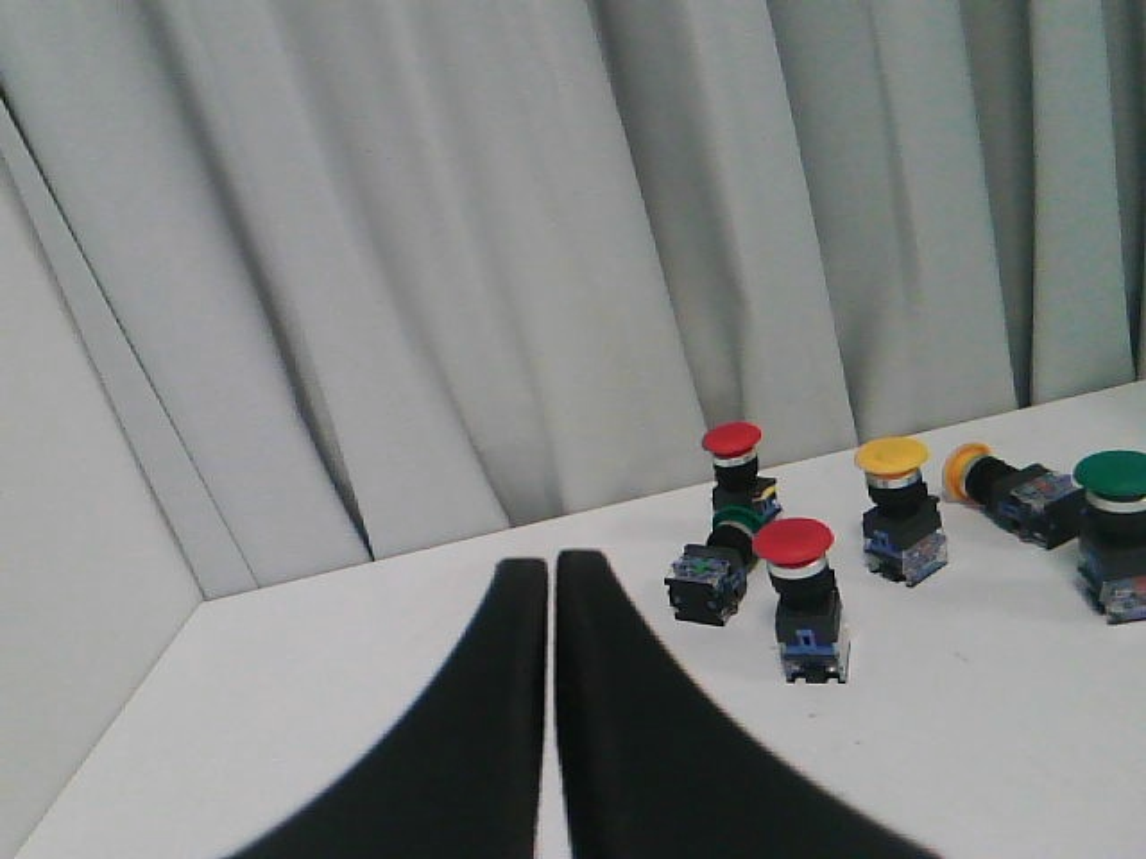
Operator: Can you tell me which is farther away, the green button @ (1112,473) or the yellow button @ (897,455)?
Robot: The yellow button.
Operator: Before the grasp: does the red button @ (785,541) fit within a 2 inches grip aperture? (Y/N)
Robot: Y.
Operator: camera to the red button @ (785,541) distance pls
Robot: About 43.5 centimetres.
